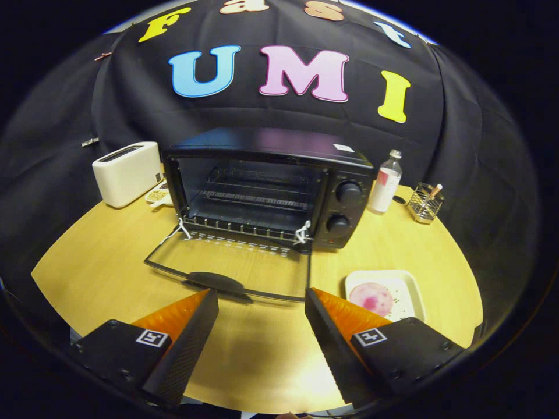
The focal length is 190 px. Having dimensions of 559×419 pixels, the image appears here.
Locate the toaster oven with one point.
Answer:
(267, 186)

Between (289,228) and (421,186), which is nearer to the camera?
(289,228)

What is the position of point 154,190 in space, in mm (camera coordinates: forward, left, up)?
(467, 359, 70)

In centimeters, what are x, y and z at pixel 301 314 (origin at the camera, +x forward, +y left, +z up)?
(23.9, -3.7, -17.5)

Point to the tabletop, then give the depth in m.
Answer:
[115, 261], 0.264 m

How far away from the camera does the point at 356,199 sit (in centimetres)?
25.8

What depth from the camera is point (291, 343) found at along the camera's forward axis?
0.640ft

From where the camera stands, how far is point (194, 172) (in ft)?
1.127

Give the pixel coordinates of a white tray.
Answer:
(410, 285)

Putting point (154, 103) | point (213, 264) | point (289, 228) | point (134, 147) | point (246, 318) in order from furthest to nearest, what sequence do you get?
1. point (154, 103)
2. point (134, 147)
3. point (289, 228)
4. point (213, 264)
5. point (246, 318)

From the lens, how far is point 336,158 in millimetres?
249

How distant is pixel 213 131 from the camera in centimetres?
35.6

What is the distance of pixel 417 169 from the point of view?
0.802 m

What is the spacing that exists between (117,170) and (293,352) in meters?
0.562

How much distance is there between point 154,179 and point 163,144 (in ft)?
1.120

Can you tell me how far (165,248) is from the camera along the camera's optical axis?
0.313m

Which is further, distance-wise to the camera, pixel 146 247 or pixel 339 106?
pixel 339 106

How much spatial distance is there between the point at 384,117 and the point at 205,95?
76.6 centimetres

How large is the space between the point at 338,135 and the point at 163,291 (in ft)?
2.718

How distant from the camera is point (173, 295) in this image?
0.236m
